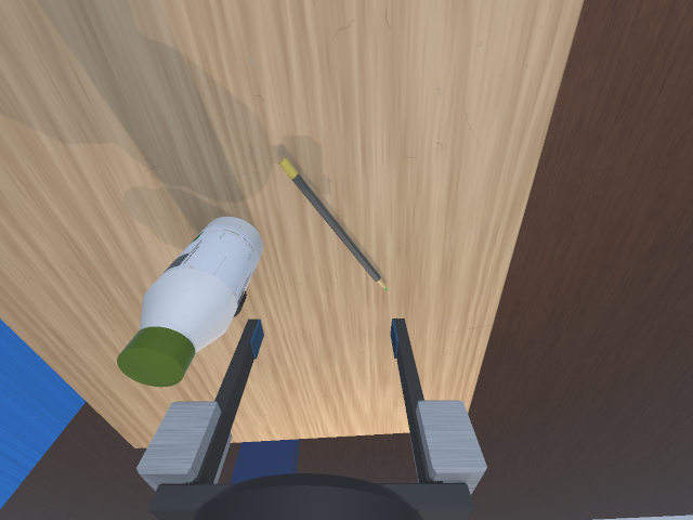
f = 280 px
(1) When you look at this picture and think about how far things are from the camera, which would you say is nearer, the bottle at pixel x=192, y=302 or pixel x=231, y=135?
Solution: the bottle at pixel x=192, y=302
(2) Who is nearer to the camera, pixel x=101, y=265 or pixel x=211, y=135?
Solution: pixel x=211, y=135
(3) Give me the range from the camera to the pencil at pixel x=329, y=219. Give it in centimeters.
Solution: 22.1 centimetres
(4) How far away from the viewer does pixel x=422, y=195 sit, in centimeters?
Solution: 21.9 centimetres
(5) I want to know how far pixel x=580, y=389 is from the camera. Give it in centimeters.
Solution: 186.6 centimetres
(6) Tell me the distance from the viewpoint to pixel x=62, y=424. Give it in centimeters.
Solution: 47.6 centimetres
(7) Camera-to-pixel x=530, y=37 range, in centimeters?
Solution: 16.7 centimetres
